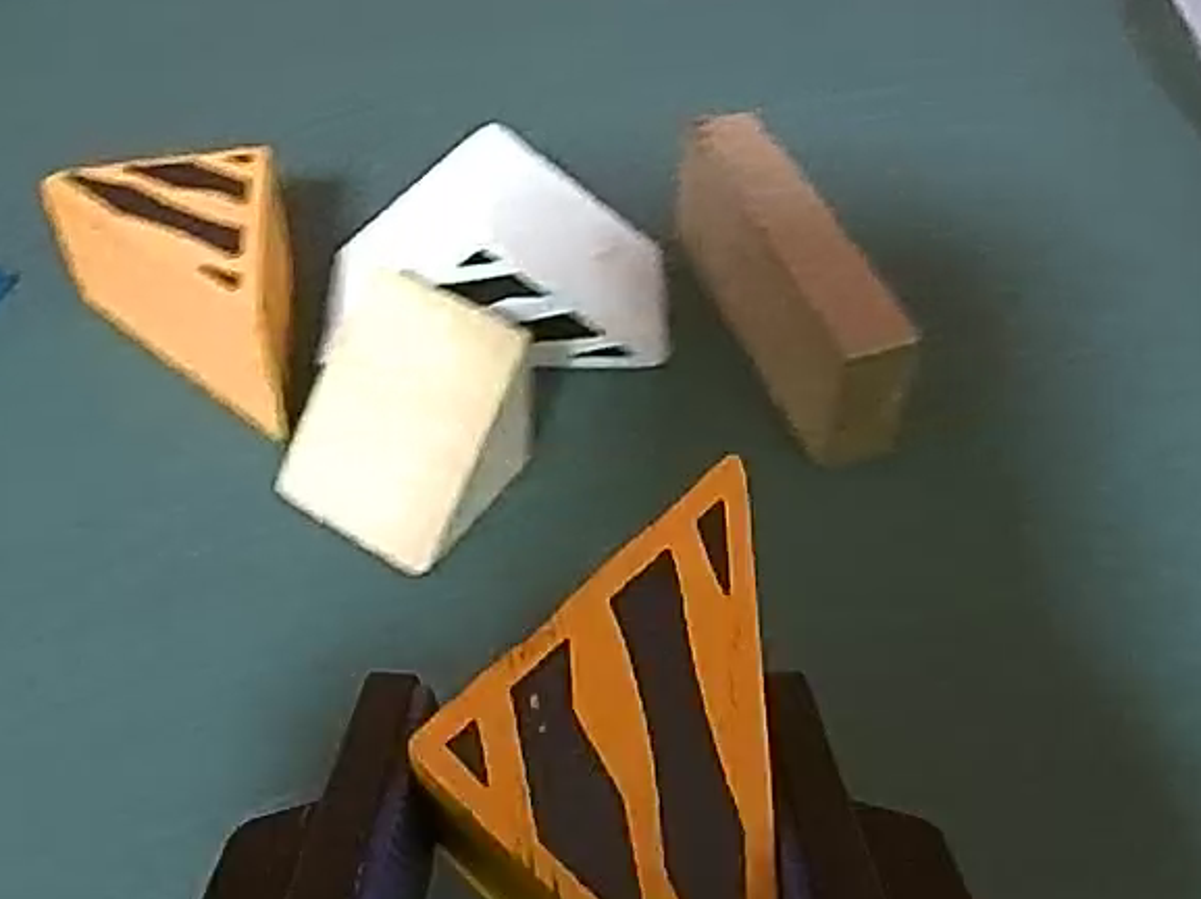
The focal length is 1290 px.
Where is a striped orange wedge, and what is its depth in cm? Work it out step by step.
Location: (644, 839)
Edge pixels: (450, 819), (775, 791)
Size in the image = √((775 - 450)² + (819 - 791)²) = 326 px
Physical size ≈ 2.5 cm
Distance from the camera = focal length × physical size / size in the image = 1290 × 2.5 / 326 = 9.9 cm
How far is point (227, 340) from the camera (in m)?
0.190
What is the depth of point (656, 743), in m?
0.098
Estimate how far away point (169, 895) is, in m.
0.148
